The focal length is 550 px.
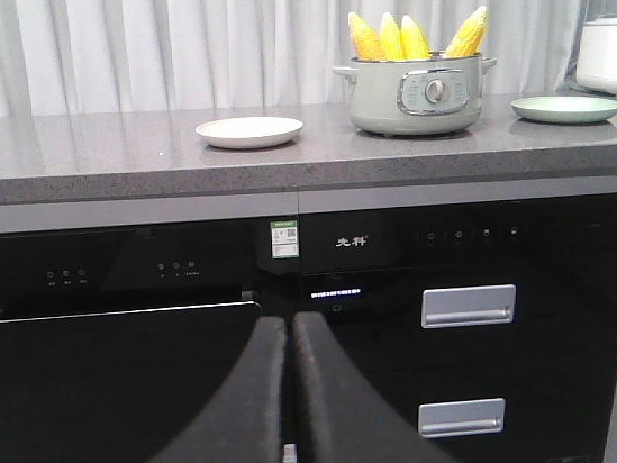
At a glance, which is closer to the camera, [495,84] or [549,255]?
[549,255]

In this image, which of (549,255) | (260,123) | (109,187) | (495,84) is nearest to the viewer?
(109,187)

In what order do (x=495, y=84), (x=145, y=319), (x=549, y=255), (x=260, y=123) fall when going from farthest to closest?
(x=495, y=84) > (x=260, y=123) > (x=549, y=255) > (x=145, y=319)

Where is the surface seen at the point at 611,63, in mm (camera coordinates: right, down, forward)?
(711, -395, 1334)

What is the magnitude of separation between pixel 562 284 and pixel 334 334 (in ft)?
1.340

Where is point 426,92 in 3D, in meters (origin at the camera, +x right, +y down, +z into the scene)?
(0.196, -0.231, 0.931)

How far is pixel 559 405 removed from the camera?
1101 millimetres

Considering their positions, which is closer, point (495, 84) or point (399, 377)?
point (399, 377)

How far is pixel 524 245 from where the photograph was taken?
38.17 inches

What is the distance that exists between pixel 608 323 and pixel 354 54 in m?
0.855

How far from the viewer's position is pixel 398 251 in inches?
37.34

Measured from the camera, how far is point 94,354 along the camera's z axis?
3.076ft

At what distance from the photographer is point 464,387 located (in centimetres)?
106.3

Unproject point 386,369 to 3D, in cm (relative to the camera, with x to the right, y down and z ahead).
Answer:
(14.0, 25.0, 103.1)

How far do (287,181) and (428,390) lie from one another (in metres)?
0.488

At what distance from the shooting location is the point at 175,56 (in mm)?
1387

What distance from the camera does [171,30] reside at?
136.4cm

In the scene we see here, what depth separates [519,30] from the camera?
1.465 m

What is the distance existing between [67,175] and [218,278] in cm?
28.5

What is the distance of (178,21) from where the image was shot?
53.48 inches

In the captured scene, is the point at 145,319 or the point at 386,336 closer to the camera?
the point at 145,319

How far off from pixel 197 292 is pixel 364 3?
0.874 m

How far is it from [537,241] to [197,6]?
0.954 m
